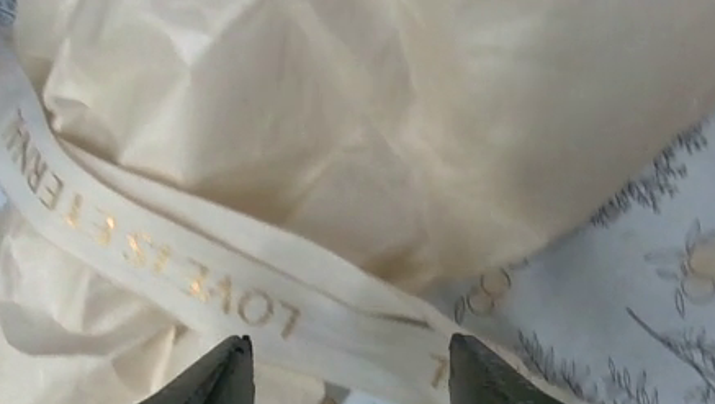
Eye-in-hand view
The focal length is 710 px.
**What's the depth of pixel (x=175, y=131) in this frame, in mm? Leave out the unit.**
176

**Can you tell how far pixel (x=220, y=113) is from the camera, in mm? Leave out the unit.**
176

**Between pixel (x=400, y=110) and pixel (x=494, y=252), how far is it, in mm? Leave out the unit.**
46

**camera to pixel (x=400, y=110) distance pls
In mm, please. Leave out the unit.**
177

